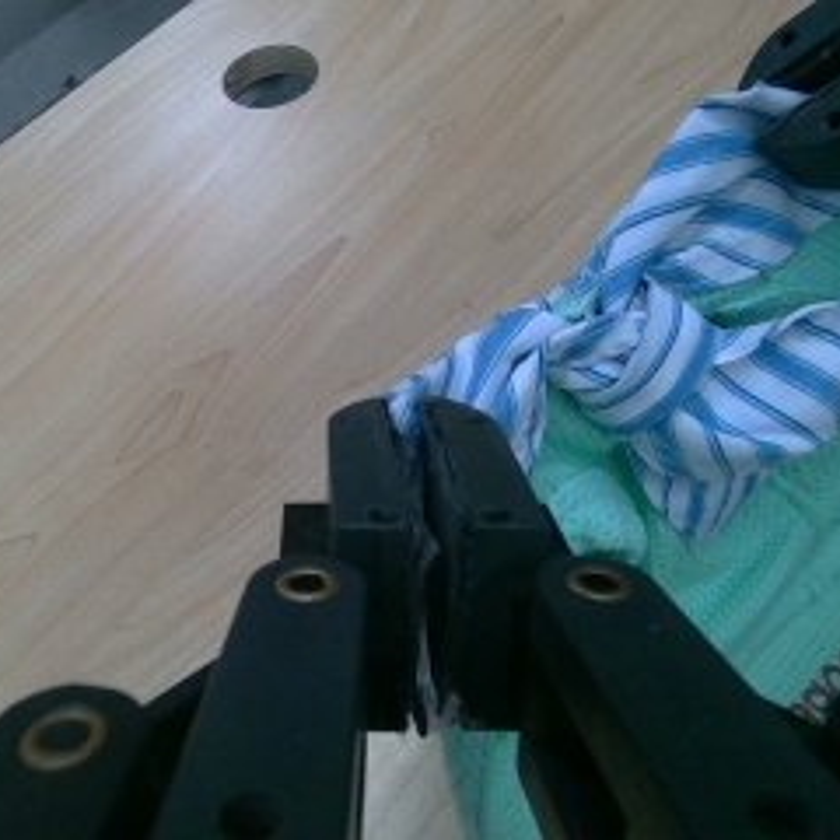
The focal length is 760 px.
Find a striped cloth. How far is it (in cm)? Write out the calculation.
Position in the image: (719, 400)
Opposite edges: (612, 229), (814, 447)
Apparent size = sqrt((814 - 612)^2 + (447 - 229)^2) = 297 px
Physical size ≈ 4.6 cm
Depth = focal length * physical size / apparent size = 760 * 4.6 / 297 = 11.8 cm
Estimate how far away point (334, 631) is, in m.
0.06
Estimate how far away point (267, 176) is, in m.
0.34
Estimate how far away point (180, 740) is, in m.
0.07
